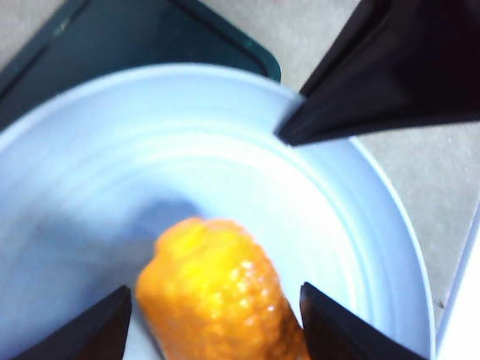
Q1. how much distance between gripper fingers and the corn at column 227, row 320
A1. approx. 1.4 cm

